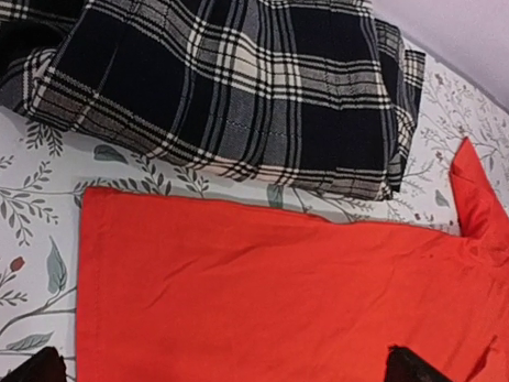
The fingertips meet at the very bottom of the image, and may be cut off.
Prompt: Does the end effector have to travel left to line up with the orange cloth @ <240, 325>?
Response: No

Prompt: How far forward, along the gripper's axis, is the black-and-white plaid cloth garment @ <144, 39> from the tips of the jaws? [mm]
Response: Roughly 145 millimeters.

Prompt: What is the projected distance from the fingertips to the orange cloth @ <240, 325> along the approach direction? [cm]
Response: The orange cloth @ <240, 325>: 11.2 centimeters.

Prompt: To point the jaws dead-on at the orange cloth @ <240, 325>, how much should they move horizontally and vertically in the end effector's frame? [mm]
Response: Shift 11 millimeters right and 102 millimeters down.

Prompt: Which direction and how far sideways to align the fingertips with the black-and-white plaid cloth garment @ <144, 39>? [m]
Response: That's 0.044 meters left.

